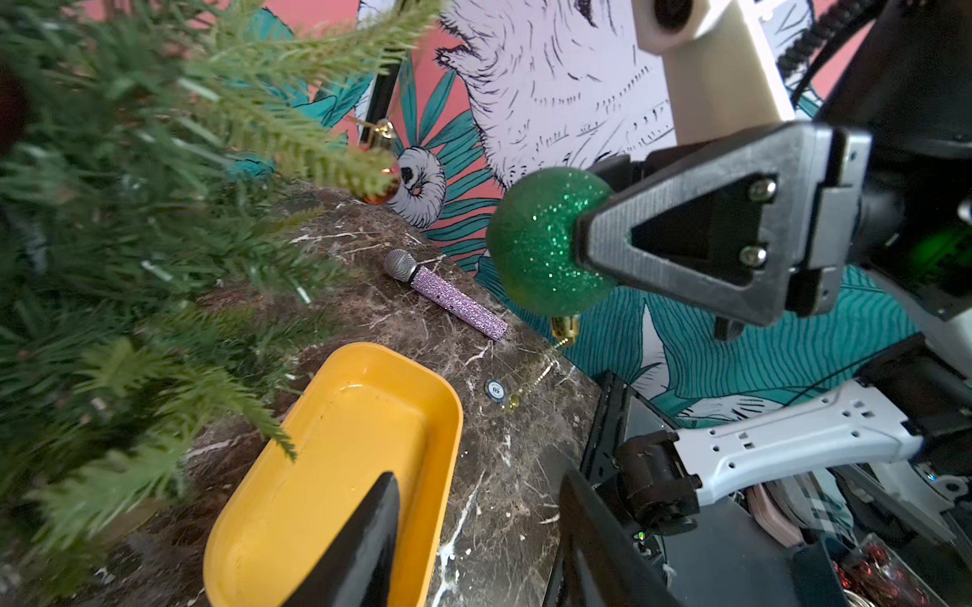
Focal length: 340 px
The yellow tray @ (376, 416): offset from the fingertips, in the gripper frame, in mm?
left 120 mm / down 216 mm / forward 239 mm
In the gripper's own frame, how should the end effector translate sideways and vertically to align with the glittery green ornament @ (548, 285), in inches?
right 1.0 in / up 1.4 in
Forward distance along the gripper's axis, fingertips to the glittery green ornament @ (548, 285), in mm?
46 mm
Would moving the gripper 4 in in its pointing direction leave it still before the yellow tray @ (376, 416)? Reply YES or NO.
YES
